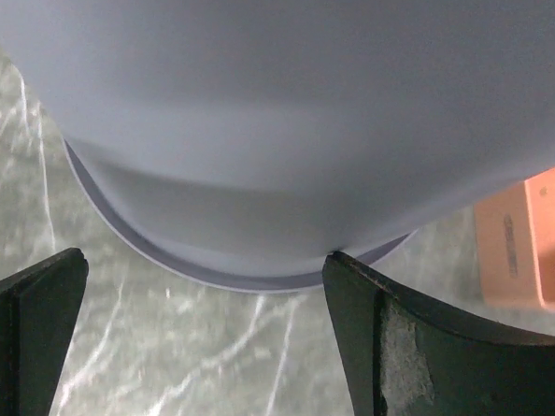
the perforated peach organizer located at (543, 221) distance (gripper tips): 221 millimeters.
